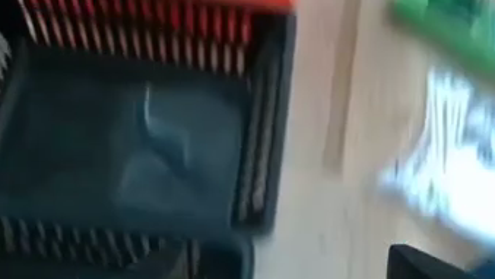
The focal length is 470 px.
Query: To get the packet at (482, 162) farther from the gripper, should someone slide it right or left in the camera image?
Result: right
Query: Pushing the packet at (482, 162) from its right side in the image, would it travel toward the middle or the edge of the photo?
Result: the middle
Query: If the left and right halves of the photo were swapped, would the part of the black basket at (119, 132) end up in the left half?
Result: no
